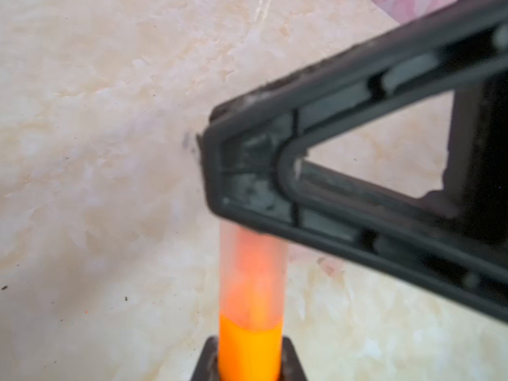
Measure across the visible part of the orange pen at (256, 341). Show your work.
True size ≈ 1.4 cm
Edges: (219, 341), (281, 342)
Size in the image = √((281 − 219)² + (342 − 341)²) = 62 px
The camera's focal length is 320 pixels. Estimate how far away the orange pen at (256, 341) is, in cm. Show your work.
Depth = focal length × true size ÷ size in the image = 320 × 1.4 ÷ 62 = 7.2 cm
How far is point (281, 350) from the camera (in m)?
0.07
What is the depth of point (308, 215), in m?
0.06
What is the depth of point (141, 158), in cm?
30.5
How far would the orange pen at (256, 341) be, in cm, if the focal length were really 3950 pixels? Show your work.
Depth = focal length × true size ÷ size in the image = 3950 × 1.4 ÷ 62 = 89.2 cm
